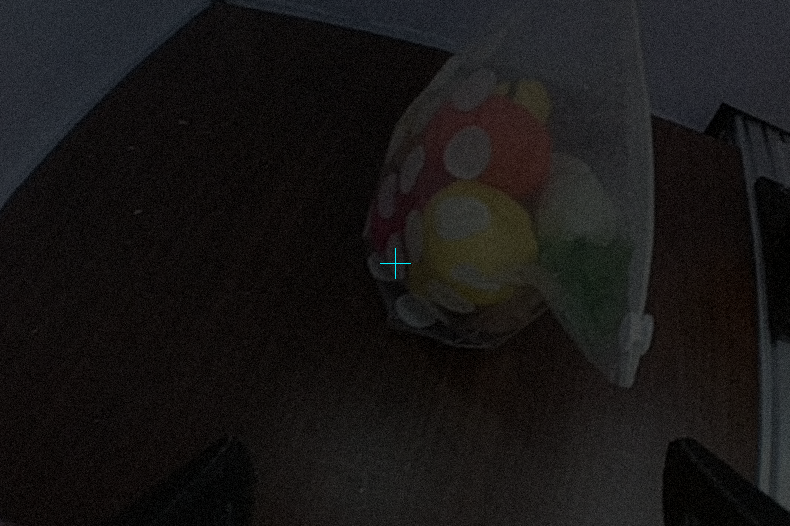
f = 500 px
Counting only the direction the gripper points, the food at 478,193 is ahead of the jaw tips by 0.177 meters.
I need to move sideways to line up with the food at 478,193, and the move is 0.010 meters right.
